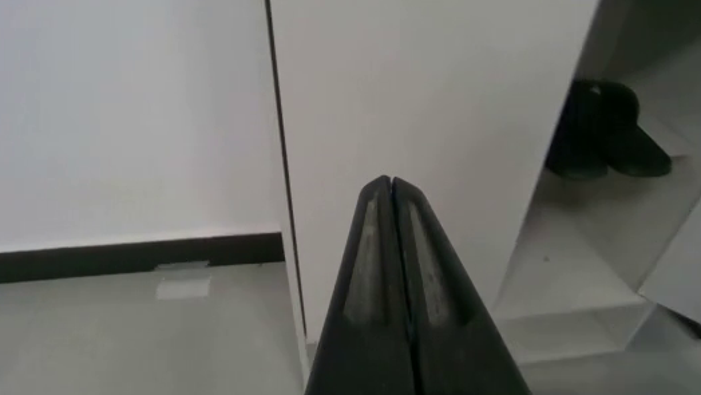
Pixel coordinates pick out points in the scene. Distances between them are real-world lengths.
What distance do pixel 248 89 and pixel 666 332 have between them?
32.59 inches

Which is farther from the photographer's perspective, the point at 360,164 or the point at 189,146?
the point at 189,146

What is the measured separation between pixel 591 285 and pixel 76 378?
0.802m

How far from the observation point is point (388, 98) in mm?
404

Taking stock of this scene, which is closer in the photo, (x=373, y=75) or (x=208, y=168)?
(x=373, y=75)

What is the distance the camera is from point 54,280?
31.41 inches

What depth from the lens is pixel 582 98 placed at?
57.5cm

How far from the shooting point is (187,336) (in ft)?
2.379

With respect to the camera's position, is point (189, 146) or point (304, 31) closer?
point (304, 31)

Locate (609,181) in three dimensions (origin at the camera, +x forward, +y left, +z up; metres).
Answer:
(0.691, -0.413, 0.026)

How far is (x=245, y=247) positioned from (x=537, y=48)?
23.85 inches

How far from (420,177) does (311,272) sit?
194 mm

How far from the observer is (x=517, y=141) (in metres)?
0.435

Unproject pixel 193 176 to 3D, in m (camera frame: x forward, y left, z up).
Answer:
(0.722, 0.259, 0.035)

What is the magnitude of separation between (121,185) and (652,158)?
756 mm

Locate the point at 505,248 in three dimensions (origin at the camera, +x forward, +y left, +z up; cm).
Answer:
(52.2, -18.5, -6.1)

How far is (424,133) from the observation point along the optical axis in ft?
1.400

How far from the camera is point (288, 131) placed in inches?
16.62

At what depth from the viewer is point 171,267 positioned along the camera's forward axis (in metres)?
0.821

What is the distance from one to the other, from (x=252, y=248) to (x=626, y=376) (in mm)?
681

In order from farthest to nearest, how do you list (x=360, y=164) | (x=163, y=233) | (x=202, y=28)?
(x=163, y=233)
(x=202, y=28)
(x=360, y=164)

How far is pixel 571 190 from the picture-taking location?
2.599 ft

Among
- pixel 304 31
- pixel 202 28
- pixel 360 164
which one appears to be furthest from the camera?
pixel 202 28
